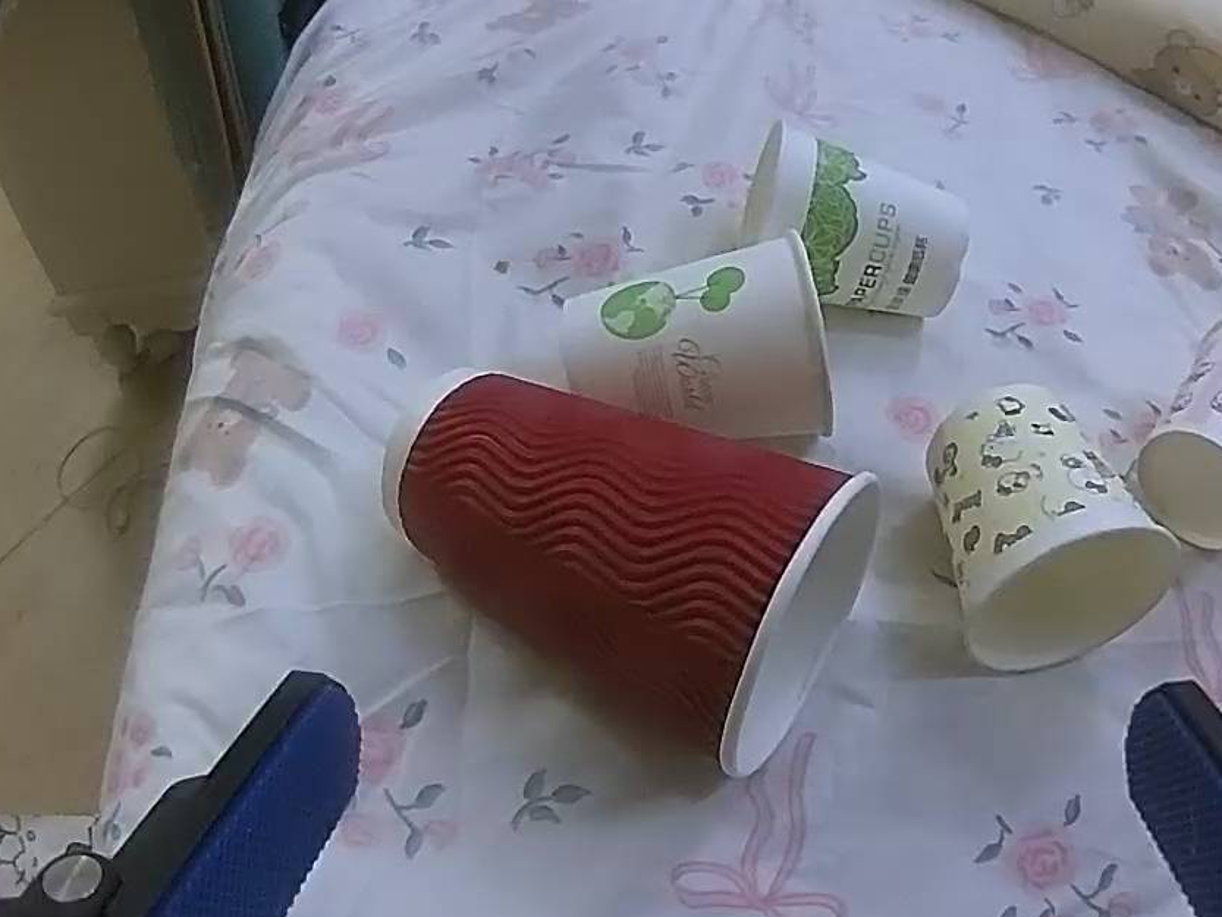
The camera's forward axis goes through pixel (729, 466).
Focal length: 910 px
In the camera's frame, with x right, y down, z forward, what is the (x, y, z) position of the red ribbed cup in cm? (-1.7, 3.1, 20.5)
